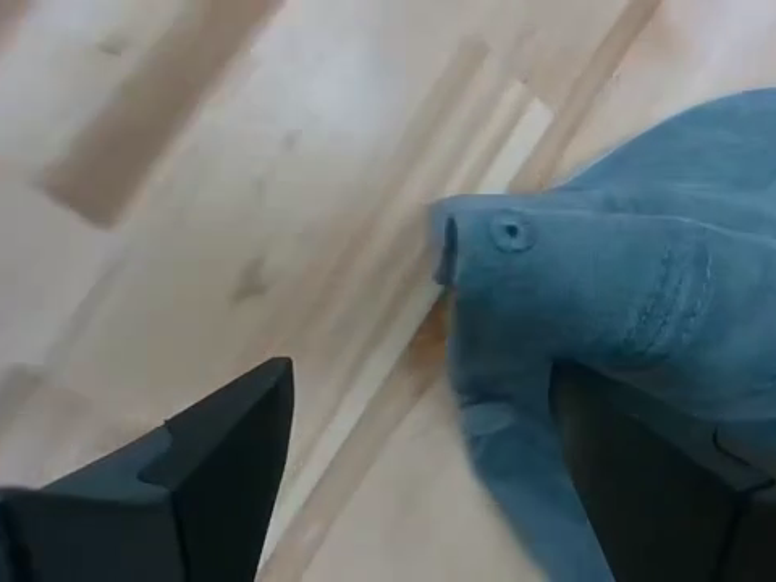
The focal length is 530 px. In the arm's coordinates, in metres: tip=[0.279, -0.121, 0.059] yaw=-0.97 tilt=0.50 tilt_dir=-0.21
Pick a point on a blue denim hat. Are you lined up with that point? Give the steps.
Blue denim hat: pixel (691, 272)
Going straight down, the gripper lands at: (348, 354)
Offset right in the image: about 0.053 m
Offset up in the image: about 0.023 m
Image right, in the arm's axes = (cos(yaw), sin(yaw)) = (cos(-0.97), sin(-0.97)) = (0.565, -0.825)
Image up, in the arm's axes = (-sin(yaw), cos(yaw)) = (0.825, 0.565)
Move = offset right * image right + offset up * image up = 0.053 * (0.565, -0.825) + 0.023 * (0.825, 0.565) = (0.049, -0.031) m
New position = tip + move = (0.279, -0.121) + (0.049, -0.031) = (0.328, -0.152) m
Length of the move = sqrt(0.049^2 + (-0.031)^2) = 0.058 m
Lined up (within 0.02 m)? 0.058 >= 0.02, so no
